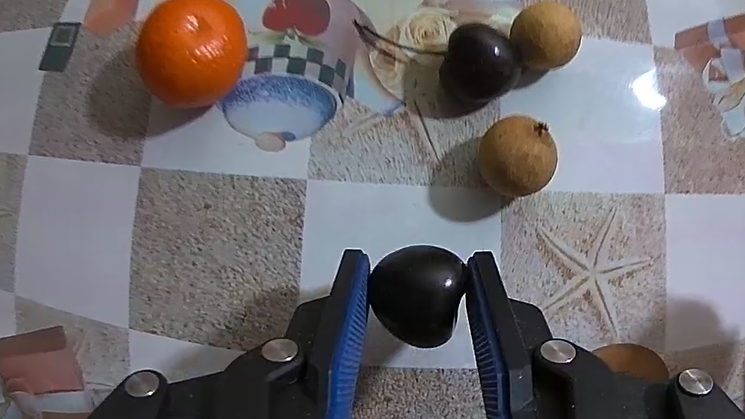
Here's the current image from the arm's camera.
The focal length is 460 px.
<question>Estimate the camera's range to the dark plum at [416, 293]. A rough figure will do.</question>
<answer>11 centimetres</answer>
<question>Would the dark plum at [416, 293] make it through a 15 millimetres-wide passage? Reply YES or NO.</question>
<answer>NO</answer>
